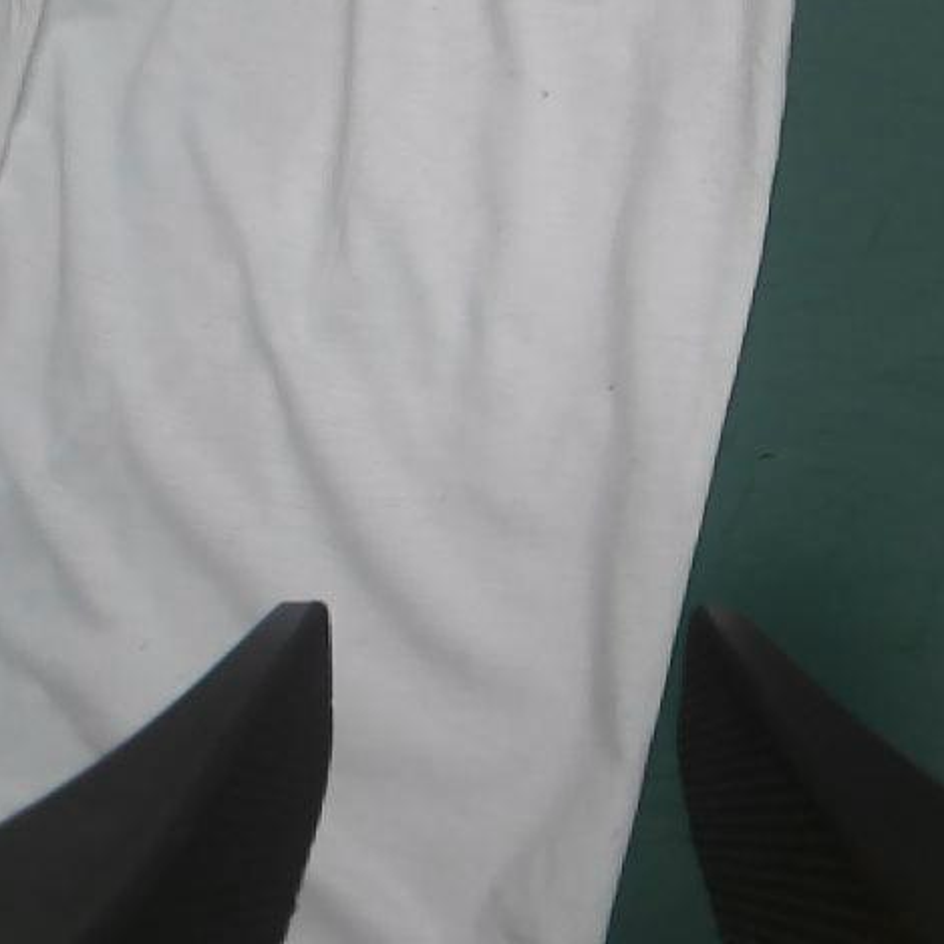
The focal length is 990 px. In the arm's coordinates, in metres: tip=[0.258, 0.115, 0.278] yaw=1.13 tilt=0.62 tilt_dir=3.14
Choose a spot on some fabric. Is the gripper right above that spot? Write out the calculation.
Fabric: at (270, 290)
Going straight down, the gripper lands at: (679, 639)
Error right in the picture ~ -0.146 m
Error up in the picture ~ 0.122 m
Picture right, in the arm's axes = (cos(yaw), sin(yaw)) = (cos(1.13), sin(1.13)) = (0.427, 0.904)
Picture up, in the arm's axes = (-sin(yaw), cos(yaw)) = (-0.904, 0.427)
Move = error right * picture right + error up * picture up = -0.146 * (0.427, 0.904) + 0.122 * (-0.904, 0.427) = (-0.173, -0.080) m
Target = tip + move = (0.258, 0.115) + (-0.173, -0.080) = (0.085, 0.035) m
Length of the move = sqrt((-0.173)**2 + (-0.080)**2) = 0.191 m
Lined up (within 0.02 m)? 0.191 >= 0.02, so no
